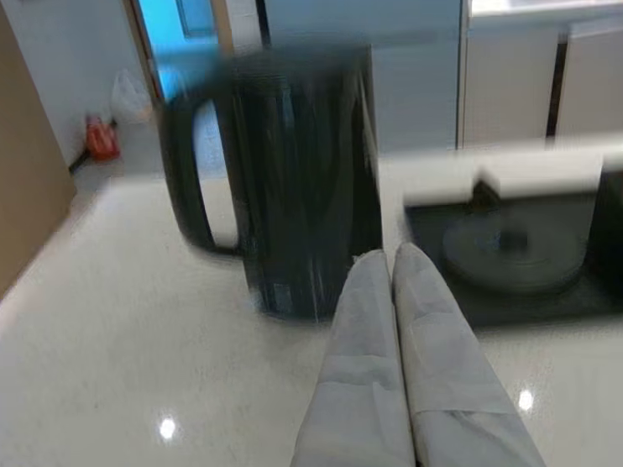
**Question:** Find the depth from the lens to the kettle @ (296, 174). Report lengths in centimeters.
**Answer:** Around 43.0 cm.

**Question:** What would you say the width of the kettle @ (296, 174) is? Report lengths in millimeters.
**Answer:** Around 173 mm across.

